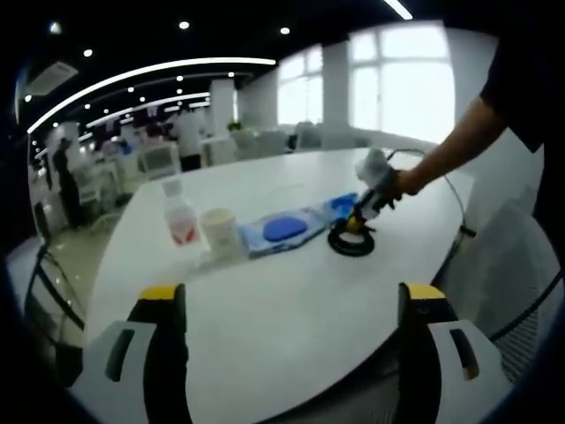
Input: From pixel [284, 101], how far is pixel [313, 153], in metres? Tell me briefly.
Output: Looks like 3.60 metres.
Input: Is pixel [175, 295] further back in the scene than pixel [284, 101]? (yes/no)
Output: no
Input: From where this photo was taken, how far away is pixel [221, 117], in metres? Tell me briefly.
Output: Approximately 5.03 metres.
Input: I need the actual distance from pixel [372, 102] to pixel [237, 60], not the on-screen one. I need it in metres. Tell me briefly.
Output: ~3.41 metres
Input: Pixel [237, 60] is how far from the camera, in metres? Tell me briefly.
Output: Around 3.43 metres.
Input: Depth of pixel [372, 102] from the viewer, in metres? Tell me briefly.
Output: 2.35 metres.
